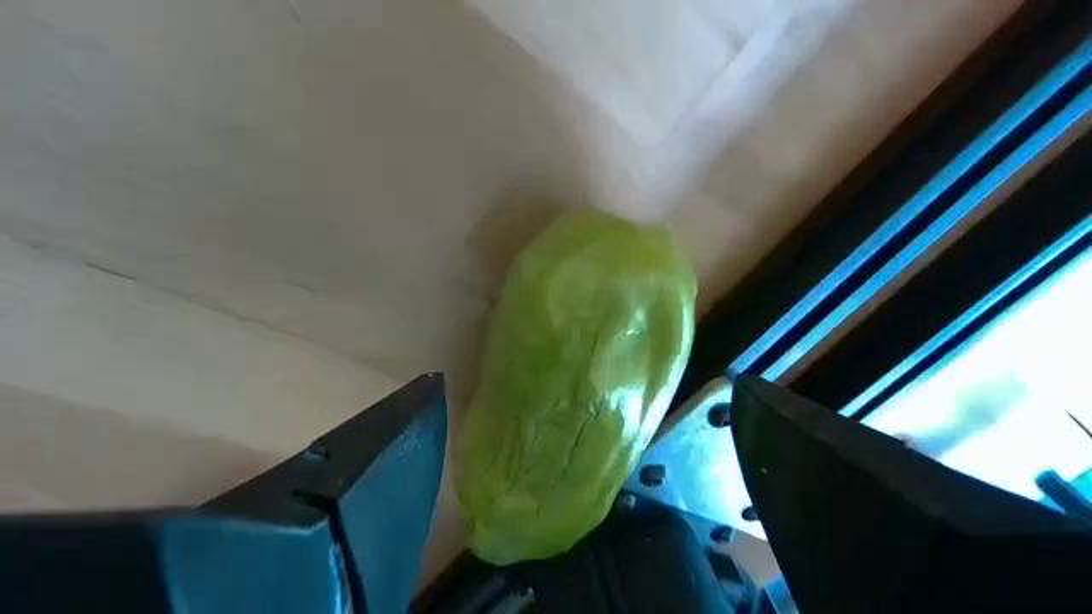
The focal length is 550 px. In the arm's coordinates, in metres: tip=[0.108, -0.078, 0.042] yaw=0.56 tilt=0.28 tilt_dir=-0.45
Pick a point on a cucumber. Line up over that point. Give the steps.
Cucumber: pixel (589, 384)
Where the gripper would land: (594, 387)
Error right in the picture ~ -0.001 m
Error up in the picture ~ 0.001 m
Picture right, in the arm's axes = (cos(yaw), sin(yaw)) = (cos(0.56), sin(0.56)) = (0.847, 0.531)
Picture up, in the arm's axes = (-sin(yaw), cos(yaw)) = (-0.531, 0.847)
Move = error right * picture right + error up * picture up = -0.001 * (0.847, 0.531) + 0.001 * (-0.531, 0.847) = (-0.001, 0.000) m
New position = tip + move = (0.108, -0.078) + (-0.001, 0.000) = (0.107, -0.078) m
Distance to move = sqrt((-0.001)**2 + 0.000**2) = 0.001 m
Lined up already (within 0.02 m)? 0.001 < 0.02, so yes
